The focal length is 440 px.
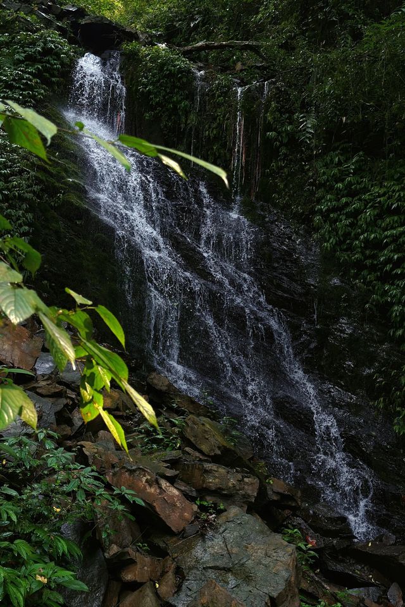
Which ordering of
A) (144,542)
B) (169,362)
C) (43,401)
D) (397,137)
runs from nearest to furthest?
(144,542) → (43,401) → (169,362) → (397,137)

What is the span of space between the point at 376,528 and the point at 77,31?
52.4 feet

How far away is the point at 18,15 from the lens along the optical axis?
12312mm

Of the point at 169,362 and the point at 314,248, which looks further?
the point at 314,248

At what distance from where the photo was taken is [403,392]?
25.9 feet

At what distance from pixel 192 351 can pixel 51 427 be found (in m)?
4.30

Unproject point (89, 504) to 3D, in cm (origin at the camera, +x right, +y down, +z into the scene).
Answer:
(-75, 134, 295)

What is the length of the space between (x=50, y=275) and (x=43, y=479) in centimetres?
488

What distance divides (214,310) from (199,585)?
5938mm

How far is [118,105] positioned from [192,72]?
2.37 m

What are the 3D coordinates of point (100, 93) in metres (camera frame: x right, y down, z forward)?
(-2.96, -6.12, 12.91)

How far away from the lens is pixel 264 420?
300 inches

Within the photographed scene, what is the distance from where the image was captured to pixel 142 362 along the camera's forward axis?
25.0ft

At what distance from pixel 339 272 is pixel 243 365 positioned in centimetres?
320

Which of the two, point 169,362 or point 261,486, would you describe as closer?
point 261,486

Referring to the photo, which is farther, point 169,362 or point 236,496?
point 169,362

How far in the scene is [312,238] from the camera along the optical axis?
10320 mm

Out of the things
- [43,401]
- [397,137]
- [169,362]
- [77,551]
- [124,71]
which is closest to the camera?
[77,551]

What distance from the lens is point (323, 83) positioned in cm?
1023

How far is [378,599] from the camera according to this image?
4938 mm

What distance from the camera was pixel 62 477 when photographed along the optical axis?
296 centimetres

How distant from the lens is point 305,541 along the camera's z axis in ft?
17.7

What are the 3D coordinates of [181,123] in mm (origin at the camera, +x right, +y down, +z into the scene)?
(-600, -5096, 12516)
